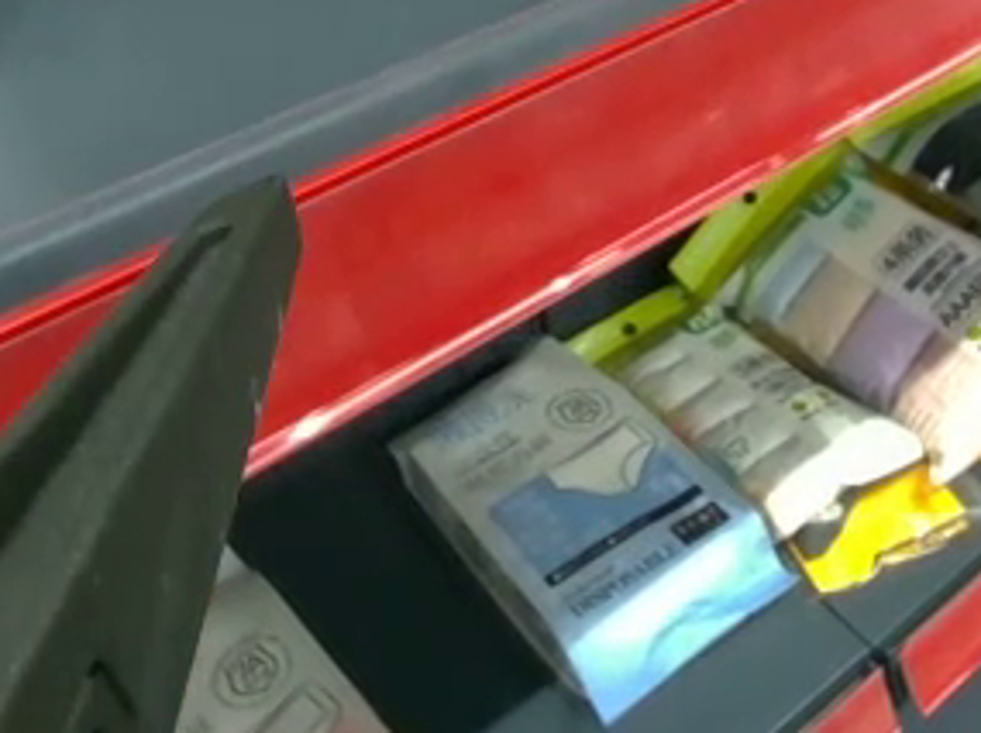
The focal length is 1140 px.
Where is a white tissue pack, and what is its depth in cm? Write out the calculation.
Position in the image: (610, 538)
Edge pixels: (492, 594), (681, 444)
Span in pixels = √((681 - 492)² + (594 - 444)²) = 241 px
True span ≈ 12.5 cm
Depth = focal length × true span / span in pixels = 1140 × 12.5 / 241 = 59.1 cm
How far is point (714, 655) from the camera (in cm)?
56.6
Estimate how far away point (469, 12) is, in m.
0.215
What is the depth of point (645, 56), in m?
0.221
